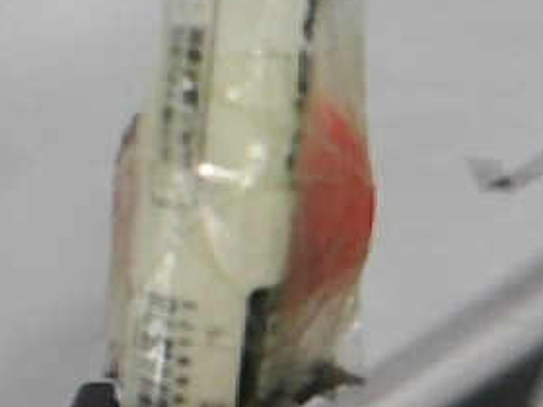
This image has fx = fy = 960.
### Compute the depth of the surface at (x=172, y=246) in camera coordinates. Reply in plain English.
8.8 cm.

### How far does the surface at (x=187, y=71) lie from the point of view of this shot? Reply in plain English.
Maybe 8.6 cm.

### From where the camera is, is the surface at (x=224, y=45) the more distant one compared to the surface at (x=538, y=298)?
Nope.

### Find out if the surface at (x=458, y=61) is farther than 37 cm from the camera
Nope.

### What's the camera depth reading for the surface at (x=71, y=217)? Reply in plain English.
Its depth is about 19.7 cm.

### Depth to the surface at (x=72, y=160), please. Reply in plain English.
The camera is 19.4 cm from the surface at (x=72, y=160).

